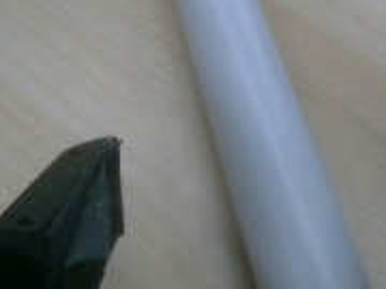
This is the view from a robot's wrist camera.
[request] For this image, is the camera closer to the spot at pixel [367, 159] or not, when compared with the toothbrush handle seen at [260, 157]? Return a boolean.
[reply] false
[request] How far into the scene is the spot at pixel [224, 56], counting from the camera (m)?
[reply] 0.133 m
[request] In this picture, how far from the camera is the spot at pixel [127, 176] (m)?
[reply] 0.138 m
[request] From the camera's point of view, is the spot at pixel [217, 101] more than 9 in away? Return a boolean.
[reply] false
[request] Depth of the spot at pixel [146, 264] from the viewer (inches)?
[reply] 5.0 in
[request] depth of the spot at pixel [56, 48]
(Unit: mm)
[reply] 157 mm
